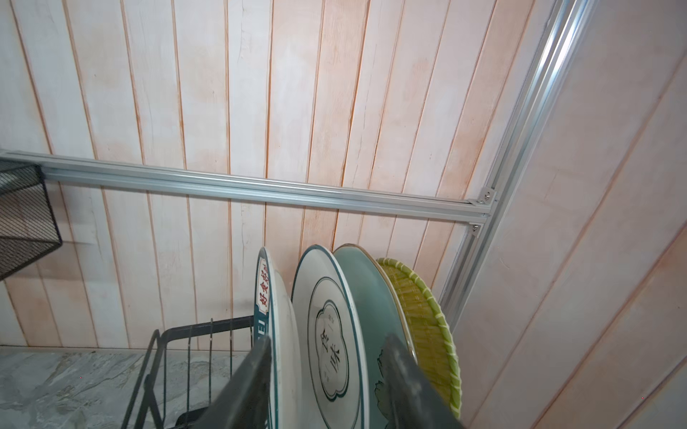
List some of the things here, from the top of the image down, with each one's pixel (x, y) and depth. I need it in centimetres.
1. aluminum profile frame: [563, 31]; 34.5 cm
2. aluminum profile frame: [54, 168]; 36.4 cm
3. yellow-green woven basket: [430, 334]; 22.1 cm

